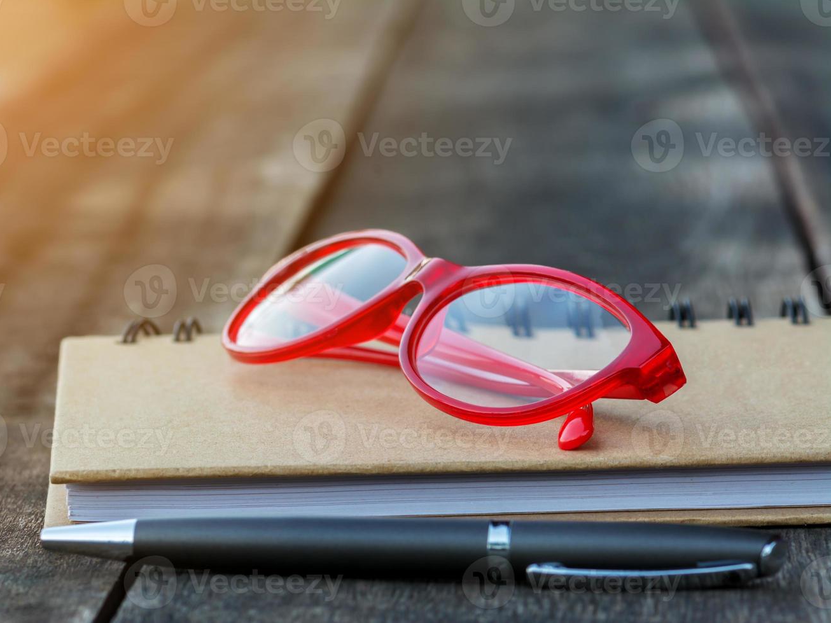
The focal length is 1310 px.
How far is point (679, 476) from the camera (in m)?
0.27
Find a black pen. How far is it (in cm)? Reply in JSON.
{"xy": [440, 545], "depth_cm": 24.7}
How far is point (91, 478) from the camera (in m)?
0.26
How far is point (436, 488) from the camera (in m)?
0.27
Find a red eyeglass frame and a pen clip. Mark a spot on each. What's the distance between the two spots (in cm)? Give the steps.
Red eyeglass frame: pixel (439, 289), depth ≈ 30.7 cm
Pen clip: pixel (642, 576), depth ≈ 24.4 cm
Offset across the image ≈ 6.4 cm
Depth offset = 30.7 − 24.4 = 6.3 cm
Total distance = √(offset across the image² + depth offset²) = √(6.4² + 6.3²) = 9.0 cm
